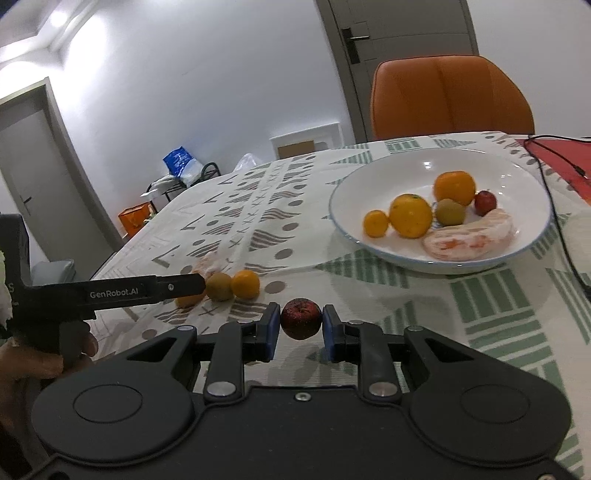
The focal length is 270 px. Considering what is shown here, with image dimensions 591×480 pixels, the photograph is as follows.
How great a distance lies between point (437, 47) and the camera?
1152mm

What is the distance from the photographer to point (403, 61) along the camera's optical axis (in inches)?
23.45

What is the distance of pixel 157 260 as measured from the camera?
0.335 metres

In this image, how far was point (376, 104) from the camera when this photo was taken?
0.593m

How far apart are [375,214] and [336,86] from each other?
153.2 cm

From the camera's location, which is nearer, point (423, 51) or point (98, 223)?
point (423, 51)

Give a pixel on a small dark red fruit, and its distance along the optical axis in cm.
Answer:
[301,318], 12.3 cm

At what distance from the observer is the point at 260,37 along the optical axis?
1.326 meters

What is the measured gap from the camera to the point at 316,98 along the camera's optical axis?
4.988ft

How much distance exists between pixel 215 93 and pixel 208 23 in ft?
1.709

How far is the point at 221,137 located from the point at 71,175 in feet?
5.539

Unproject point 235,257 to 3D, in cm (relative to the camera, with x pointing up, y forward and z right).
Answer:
(-1.5, 28.2, -7.1)

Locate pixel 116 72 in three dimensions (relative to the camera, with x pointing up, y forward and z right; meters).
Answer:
(1.402, 1.525, -1.525)

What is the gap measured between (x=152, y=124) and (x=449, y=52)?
7.037ft

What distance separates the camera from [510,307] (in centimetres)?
14.5

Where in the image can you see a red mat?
(569, 155)

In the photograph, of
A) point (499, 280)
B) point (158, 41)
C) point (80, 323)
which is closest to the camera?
point (80, 323)

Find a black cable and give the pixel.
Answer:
(554,207)

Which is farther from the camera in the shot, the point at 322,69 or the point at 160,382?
the point at 322,69

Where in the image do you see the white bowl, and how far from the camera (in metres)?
(344, 192), 0.271 metres

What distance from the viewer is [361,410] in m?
0.050
